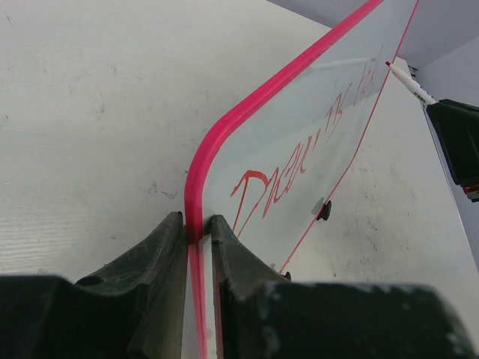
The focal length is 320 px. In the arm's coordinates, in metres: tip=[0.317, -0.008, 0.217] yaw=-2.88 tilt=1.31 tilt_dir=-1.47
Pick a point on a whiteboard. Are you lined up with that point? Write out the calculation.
Whiteboard: at (277, 149)
Where the gripper would land if it went straight down: (94, 267)
Gap right in the picture: about 0.044 m
Gap up in the picture: about 0.044 m
Picture right, in the arm's axes = (cos(yaw), sin(yaw)) = (cos(-2.88), sin(-2.88)) = (-0.966, -0.259)
Picture up, in the arm's axes = (-sin(yaw), cos(yaw)) = (0.259, -0.966)
Move = gap right * picture right + gap up * picture up = 0.044 * (-0.966, -0.259) + 0.044 * (0.259, -0.966) = (-0.031, -0.054) m
New position = tip + move = (0.317, -0.008) + (-0.031, -0.054) = (0.286, -0.062) m
Distance to move = sqrt((-0.031)^2 + (-0.054)^2) = 0.062 m
Lined up (within 0.02 m)? 0.062 >= 0.02, so no
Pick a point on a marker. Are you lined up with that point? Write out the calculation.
Marker: at (418, 90)
Where the gripper would land if it went straight down: (94, 267)
Gap right in the picture: about 0.248 m
Gap up in the picture: about 0.171 m
Picture right, in the arm's axes = (cos(yaw), sin(yaw)) = (cos(-2.88), sin(-2.88)) = (-0.966, -0.259)
Picture up, in the arm's axes = (-sin(yaw), cos(yaw)) = (0.259, -0.966)
Move = gap right * picture right + gap up * picture up = 0.248 * (-0.966, -0.259) + 0.171 * (0.259, -0.966) = (-0.195, -0.229) m
New position = tip + move = (0.317, -0.008) + (-0.195, -0.229) = (0.122, -0.237) m
Distance to move = sqrt((-0.195)^2 + (-0.229)^2) = 0.301 m
Lined up (within 0.02 m)? 0.301 >= 0.02, so no
